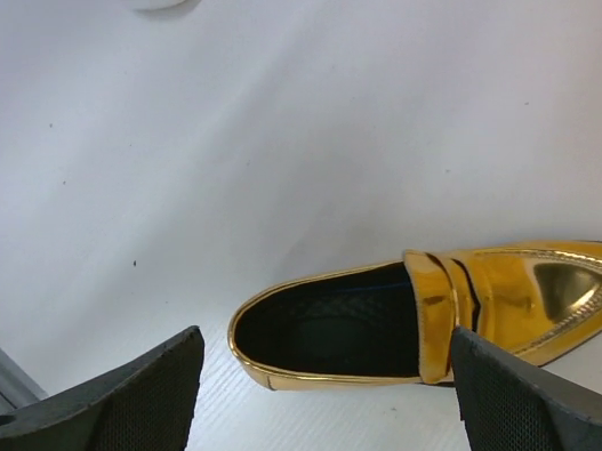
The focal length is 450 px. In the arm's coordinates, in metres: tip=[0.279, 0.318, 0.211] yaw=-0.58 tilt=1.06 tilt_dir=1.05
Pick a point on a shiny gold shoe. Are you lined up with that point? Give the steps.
Shiny gold shoe: pixel (371, 325)
Spot straight below the gripper: (355, 350)
Gap right in the image ≈ 0.014 m
Gap up in the image ≈ 0.014 m
Image right, in the arm's axes = (cos(yaw), sin(yaw)) = (cos(-0.58), sin(-0.58)) = (0.836, -0.548)
Image up, in the arm's axes = (-sin(yaw), cos(yaw)) = (0.548, 0.836)
Move = gap right * image right + gap up * image up = 0.014 * (0.836, -0.548) + 0.014 * (0.548, 0.836) = (0.019, 0.004) m
Target = tip + move = (0.279, 0.318) + (0.019, 0.004) = (0.298, 0.322) m
Length of the move = sqrt(0.019^2 + 0.004^2) = 0.019 m
Lined up (within 0.02 m)? 0.019 < 0.02, so yes
